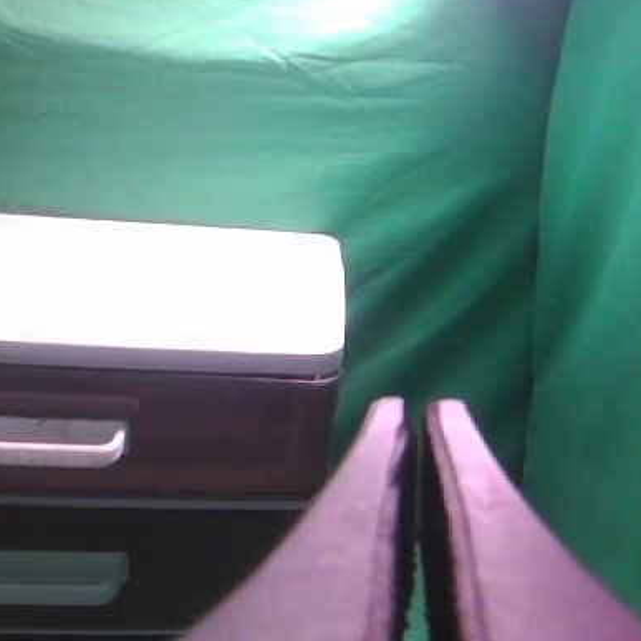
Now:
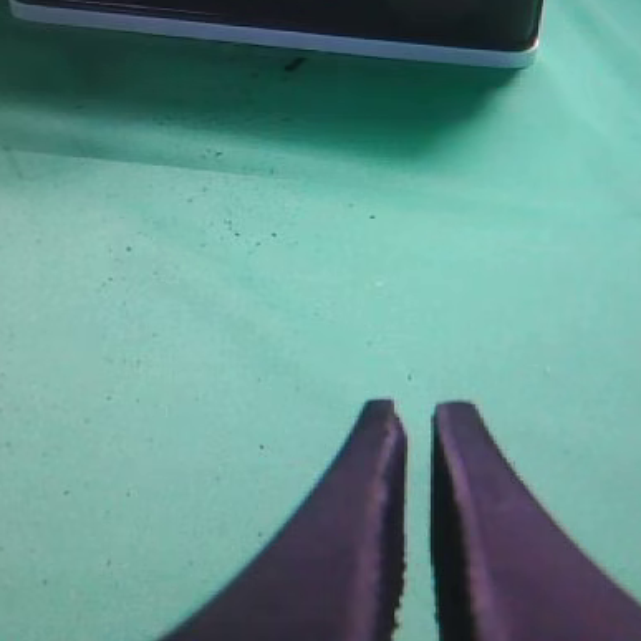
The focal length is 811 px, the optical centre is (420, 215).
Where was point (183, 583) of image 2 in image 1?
out of view
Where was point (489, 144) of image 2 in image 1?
out of view
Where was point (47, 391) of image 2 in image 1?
out of view
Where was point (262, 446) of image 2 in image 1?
out of view
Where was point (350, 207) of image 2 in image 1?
out of view
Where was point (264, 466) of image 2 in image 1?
out of view
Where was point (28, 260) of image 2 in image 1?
out of view
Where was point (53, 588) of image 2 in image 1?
out of view
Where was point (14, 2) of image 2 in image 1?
out of view
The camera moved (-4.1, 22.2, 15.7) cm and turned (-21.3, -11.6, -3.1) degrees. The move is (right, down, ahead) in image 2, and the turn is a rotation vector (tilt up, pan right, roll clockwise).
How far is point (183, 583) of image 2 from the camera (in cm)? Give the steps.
Same point in image 1: out of view, so can't triangulate
Estimated depth ≈ 24.1 cm
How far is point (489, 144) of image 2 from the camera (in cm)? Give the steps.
Same point in image 1: out of view, so can't triangulate
Estimated depth ≈ 43.5 cm
